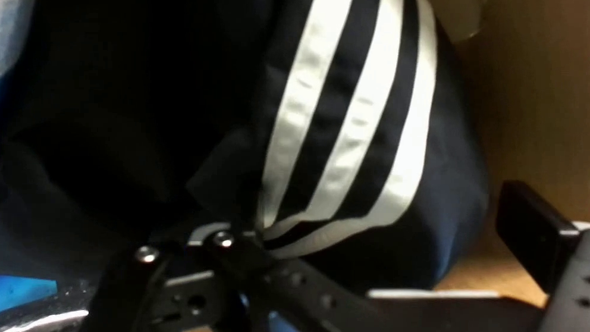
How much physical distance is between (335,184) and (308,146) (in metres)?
0.01

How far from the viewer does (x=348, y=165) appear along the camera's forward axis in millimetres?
135

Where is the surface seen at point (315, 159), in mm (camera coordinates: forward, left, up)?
(136, -6, 2)

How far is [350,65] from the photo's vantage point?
5.06 inches

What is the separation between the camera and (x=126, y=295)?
0.314 feet

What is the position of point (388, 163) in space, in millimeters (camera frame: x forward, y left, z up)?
(135, -29, 1)

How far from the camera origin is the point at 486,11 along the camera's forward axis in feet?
0.52

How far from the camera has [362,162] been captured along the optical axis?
0.14 m

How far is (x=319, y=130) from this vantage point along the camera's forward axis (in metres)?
0.13

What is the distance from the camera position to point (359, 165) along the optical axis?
0.444ft

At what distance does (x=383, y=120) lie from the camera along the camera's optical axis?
13.4 cm

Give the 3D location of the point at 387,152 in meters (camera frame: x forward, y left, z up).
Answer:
(0.135, -0.029, 0.004)

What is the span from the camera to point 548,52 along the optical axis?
14.7cm
